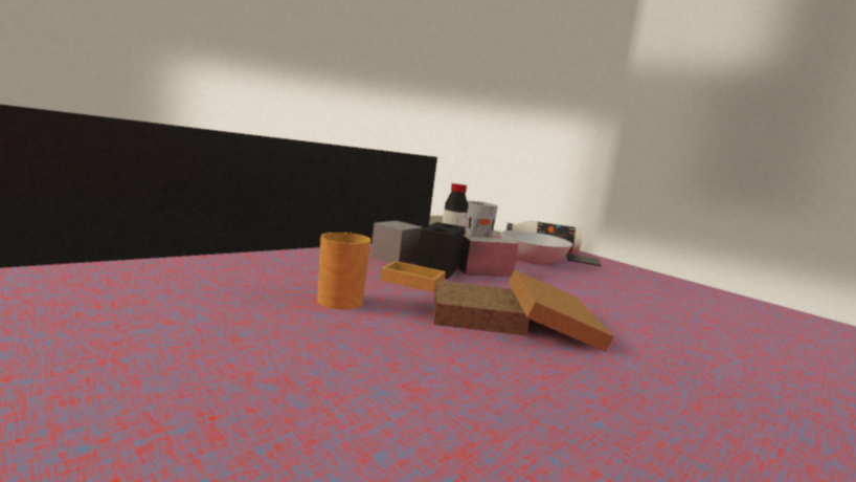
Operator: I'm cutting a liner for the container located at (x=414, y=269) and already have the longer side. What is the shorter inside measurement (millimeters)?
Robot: 39 millimeters
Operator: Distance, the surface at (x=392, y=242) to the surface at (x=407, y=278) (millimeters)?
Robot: 112 millimeters
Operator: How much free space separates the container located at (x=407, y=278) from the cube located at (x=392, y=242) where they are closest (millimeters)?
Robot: 42 millimeters
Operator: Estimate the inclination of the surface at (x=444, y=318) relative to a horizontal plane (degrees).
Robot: 90 degrees
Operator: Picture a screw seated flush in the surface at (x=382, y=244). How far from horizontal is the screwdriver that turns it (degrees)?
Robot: 0 degrees
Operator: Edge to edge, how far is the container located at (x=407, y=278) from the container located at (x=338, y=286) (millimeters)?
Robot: 75 millimeters
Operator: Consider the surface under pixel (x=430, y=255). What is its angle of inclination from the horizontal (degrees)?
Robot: 90 degrees
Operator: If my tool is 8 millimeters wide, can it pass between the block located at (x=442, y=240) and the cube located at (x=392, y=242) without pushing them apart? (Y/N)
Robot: Y
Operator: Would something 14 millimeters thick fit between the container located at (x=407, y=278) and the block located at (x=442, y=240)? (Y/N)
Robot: Y
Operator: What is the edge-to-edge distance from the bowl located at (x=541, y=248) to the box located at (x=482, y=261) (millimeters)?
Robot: 62 millimeters
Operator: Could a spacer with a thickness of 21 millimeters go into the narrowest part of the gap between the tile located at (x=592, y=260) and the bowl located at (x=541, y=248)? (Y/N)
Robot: Y
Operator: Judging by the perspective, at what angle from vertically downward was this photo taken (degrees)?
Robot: 78 degrees
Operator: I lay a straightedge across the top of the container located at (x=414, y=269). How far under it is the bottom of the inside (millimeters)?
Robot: 14 millimeters
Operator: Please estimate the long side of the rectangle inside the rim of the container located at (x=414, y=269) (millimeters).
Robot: 69 millimeters
